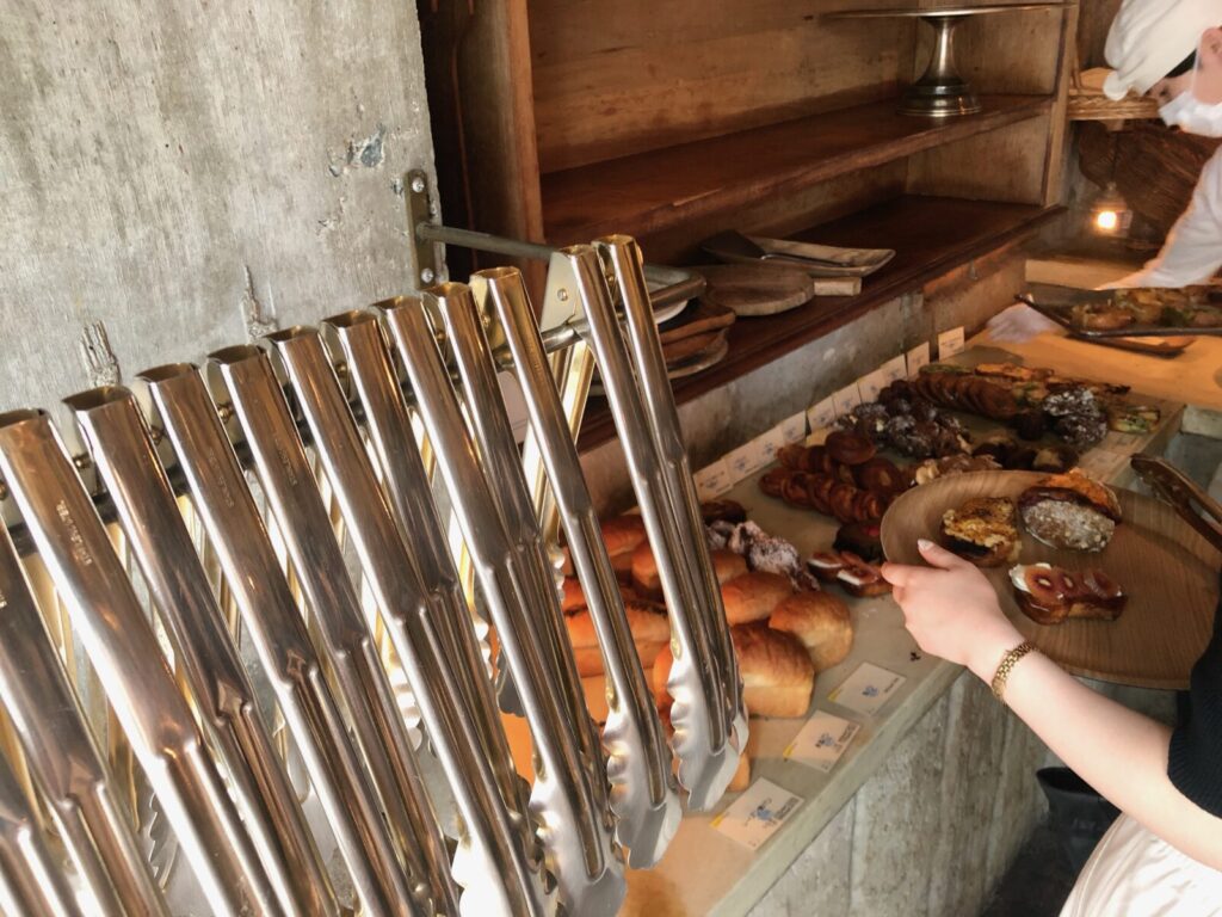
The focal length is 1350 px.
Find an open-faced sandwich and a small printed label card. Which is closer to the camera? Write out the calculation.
Open-faced sandwich: pixel (1066, 594), depth: about 103.7 cm
Small printed label card: pixel (757, 813), depth: about 91.5 cm
Comparison: 91.5 < 103.7
Closer to the camera: small printed label card
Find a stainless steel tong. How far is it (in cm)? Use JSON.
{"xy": [599, 586], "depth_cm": 60.3}
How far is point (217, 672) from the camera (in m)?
0.52
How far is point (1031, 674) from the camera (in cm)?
90.3
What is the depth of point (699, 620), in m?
0.63
